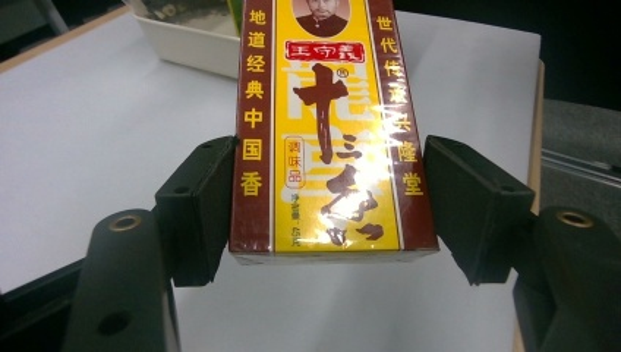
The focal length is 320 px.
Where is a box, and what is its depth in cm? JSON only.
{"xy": [330, 195], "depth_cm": 8.5}
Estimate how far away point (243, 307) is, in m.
0.17
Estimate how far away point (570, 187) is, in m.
1.07
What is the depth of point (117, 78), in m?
0.33
